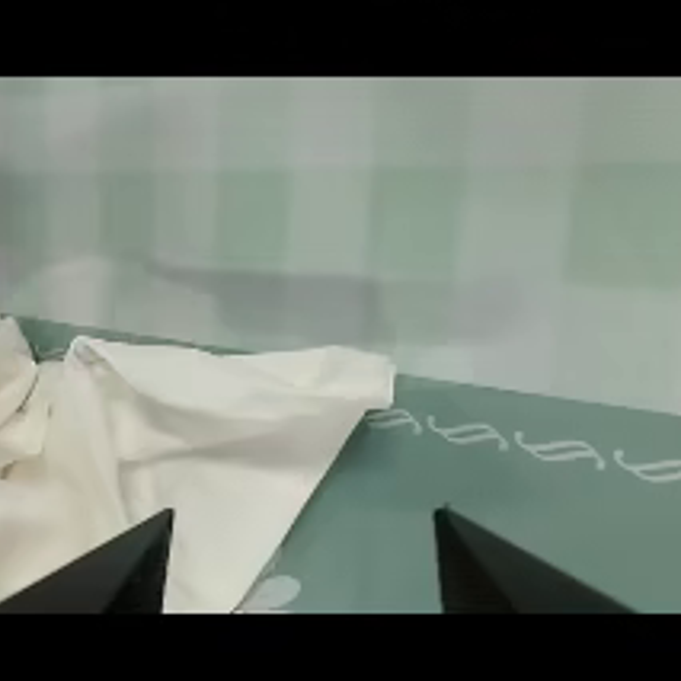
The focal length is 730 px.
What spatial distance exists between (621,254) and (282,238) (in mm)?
135

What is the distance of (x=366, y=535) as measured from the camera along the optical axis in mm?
303

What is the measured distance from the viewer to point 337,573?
0.311m

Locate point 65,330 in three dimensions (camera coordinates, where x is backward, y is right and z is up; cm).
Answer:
(-38.9, -14.8, 0.5)

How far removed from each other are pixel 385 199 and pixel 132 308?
148 mm

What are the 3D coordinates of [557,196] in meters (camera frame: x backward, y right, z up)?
(-0.254, 0.073, 0.048)

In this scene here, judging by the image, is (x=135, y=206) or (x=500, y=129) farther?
(x=135, y=206)

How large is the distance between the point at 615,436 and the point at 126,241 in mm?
241

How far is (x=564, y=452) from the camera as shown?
0.259m

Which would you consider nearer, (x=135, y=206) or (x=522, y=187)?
(x=522, y=187)

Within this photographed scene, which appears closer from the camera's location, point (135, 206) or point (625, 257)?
point (625, 257)

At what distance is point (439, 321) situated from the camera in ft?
0.918

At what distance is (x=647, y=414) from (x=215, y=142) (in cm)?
20.8

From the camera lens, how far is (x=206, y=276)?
0.337m

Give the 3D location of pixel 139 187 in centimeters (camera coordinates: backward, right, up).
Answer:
(-35.3, -9.7, 7.4)

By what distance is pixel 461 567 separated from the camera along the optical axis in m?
0.172

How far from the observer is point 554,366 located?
259mm

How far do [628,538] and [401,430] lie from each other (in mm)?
89

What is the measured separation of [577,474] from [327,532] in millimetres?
110

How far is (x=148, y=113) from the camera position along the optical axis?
345 mm

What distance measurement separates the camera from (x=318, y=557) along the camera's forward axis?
31.6cm
